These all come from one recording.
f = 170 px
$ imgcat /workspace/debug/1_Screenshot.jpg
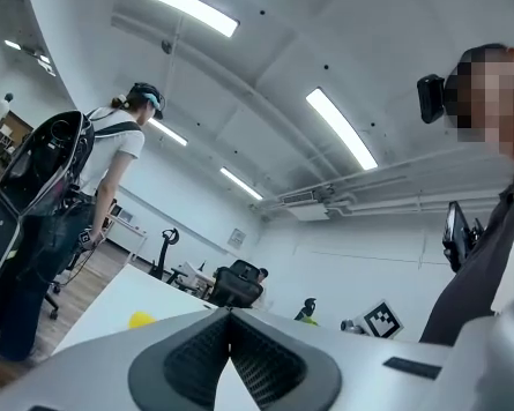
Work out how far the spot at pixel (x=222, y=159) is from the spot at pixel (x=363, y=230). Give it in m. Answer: 3.34 metres
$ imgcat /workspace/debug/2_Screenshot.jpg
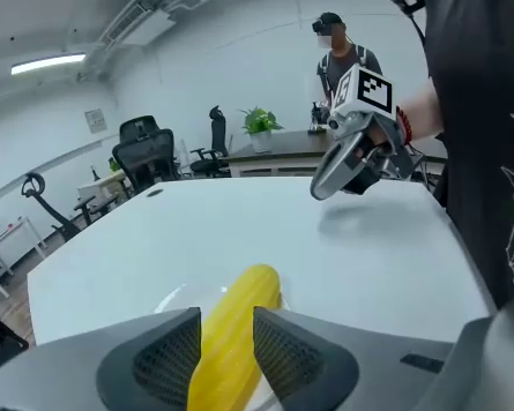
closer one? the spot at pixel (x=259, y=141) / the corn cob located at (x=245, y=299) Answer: the corn cob located at (x=245, y=299)
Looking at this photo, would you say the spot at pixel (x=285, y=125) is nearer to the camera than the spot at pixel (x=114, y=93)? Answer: yep
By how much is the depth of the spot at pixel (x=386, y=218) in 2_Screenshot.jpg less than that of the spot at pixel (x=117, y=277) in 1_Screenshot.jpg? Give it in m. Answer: 0.23 metres
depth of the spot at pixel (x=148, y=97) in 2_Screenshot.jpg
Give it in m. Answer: 2.93 metres
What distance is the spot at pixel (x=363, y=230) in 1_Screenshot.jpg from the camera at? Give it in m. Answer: 3.07 metres
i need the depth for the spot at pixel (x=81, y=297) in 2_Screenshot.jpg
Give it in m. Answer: 0.17 metres
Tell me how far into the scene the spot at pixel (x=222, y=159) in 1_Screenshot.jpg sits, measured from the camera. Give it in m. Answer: 4.08 metres
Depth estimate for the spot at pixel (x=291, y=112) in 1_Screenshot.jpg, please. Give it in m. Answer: 2.83 metres
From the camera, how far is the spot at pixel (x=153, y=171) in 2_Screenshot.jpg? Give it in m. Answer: 1.35 metres
